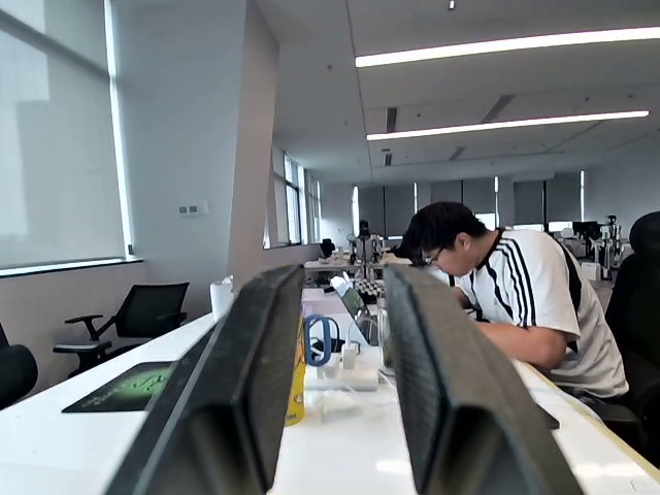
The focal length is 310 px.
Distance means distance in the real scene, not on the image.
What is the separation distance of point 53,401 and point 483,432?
0.928 m

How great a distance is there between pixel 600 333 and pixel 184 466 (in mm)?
1100

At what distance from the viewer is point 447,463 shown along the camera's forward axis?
0.067m

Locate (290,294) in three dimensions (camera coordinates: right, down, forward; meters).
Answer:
(-0.011, 0.008, 0.078)

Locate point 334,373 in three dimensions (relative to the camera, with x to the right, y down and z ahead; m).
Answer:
(-0.002, 0.241, 0.676)

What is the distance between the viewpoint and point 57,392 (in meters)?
0.723

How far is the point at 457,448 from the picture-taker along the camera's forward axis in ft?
0.214

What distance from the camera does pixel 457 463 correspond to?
0.067m

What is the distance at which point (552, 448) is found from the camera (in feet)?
0.184

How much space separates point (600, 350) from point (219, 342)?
1.095 metres

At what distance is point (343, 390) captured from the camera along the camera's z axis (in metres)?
0.657

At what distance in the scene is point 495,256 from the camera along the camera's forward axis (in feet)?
3.082

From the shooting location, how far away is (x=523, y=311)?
2.792ft

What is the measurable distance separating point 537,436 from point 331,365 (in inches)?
26.07

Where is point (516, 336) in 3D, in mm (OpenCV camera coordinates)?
(477, 197, 829)

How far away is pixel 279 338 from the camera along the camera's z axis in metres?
0.069
